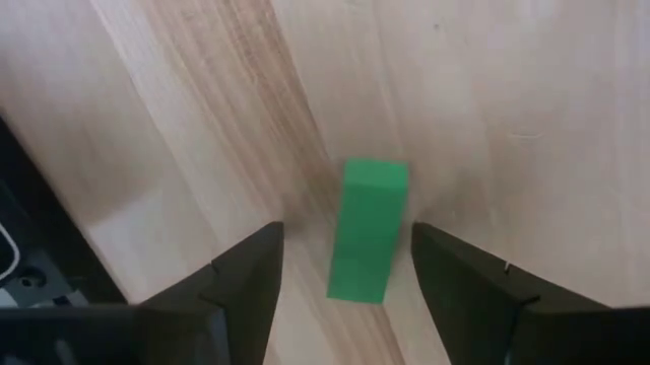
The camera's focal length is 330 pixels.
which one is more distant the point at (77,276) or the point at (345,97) The point at (77,276)
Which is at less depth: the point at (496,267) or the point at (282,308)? The point at (496,267)
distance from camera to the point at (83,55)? Approximately 8.8 cm
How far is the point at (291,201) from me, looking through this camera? Approximately 9.7 cm
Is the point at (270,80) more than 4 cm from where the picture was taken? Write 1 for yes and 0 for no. 1
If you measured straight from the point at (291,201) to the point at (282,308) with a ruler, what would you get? Approximately 3.9 cm
